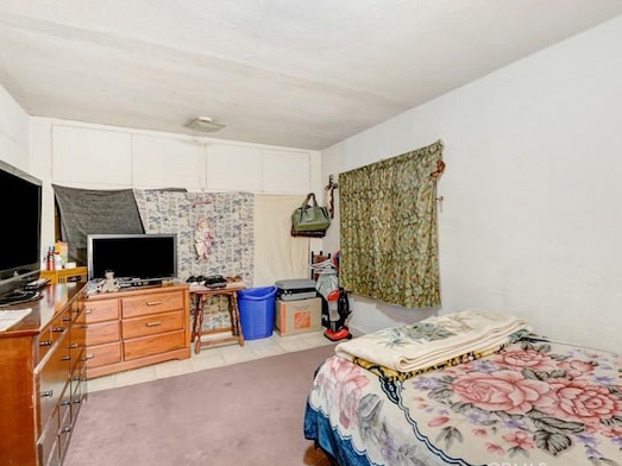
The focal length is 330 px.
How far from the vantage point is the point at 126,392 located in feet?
8.96

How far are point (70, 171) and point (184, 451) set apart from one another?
112 inches

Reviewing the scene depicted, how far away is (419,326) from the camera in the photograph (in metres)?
1.91

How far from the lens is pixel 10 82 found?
2554mm

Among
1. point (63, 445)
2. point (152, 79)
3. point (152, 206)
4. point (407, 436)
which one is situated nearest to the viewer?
point (407, 436)

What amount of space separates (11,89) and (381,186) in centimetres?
307

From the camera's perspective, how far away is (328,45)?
1918mm

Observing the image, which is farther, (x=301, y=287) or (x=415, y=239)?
(x=301, y=287)

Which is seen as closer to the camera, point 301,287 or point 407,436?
point 407,436

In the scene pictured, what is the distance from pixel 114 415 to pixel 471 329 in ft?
7.87

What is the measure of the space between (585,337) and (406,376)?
1169 mm

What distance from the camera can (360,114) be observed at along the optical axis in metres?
3.13

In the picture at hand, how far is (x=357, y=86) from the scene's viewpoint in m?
2.48

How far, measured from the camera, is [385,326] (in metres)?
3.39

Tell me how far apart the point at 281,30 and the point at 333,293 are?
2738mm

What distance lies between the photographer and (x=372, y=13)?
63.3 inches

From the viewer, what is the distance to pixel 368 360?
1546 millimetres

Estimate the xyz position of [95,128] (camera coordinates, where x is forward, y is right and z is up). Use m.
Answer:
(3.54, -2.16, 1.06)

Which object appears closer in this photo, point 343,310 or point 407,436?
point 407,436

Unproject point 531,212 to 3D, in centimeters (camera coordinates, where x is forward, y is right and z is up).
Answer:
(200, 140, 13)

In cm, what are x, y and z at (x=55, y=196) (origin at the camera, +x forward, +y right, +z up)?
(338, -242, 35)

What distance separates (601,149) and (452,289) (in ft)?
4.45

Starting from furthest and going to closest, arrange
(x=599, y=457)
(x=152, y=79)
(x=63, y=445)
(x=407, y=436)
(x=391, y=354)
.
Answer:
(x=152, y=79) → (x=63, y=445) → (x=391, y=354) → (x=407, y=436) → (x=599, y=457)
